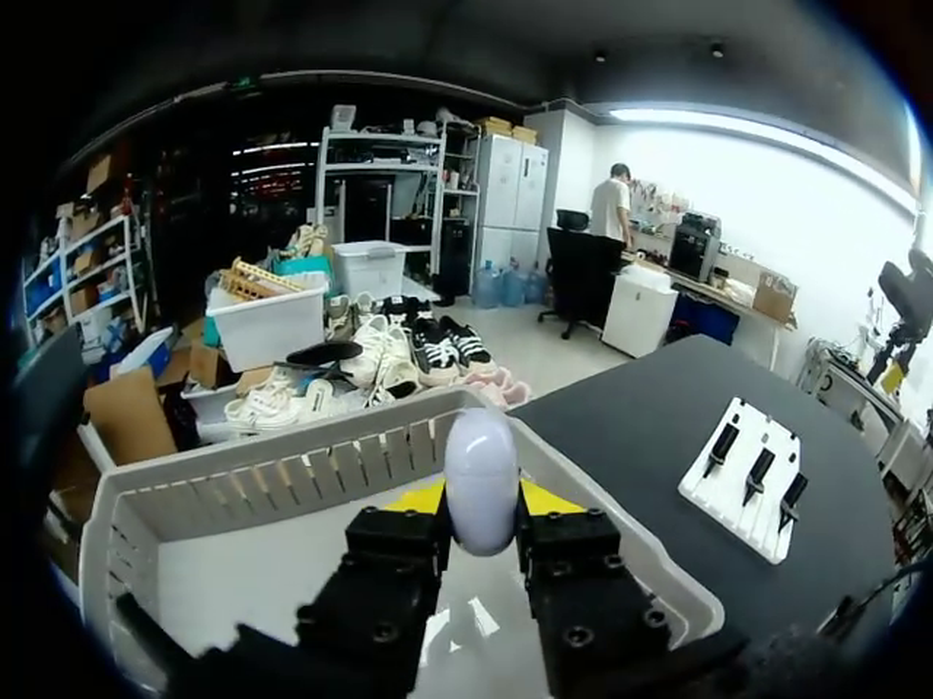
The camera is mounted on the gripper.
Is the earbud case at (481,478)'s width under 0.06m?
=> yes
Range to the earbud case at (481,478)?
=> about 0.094m
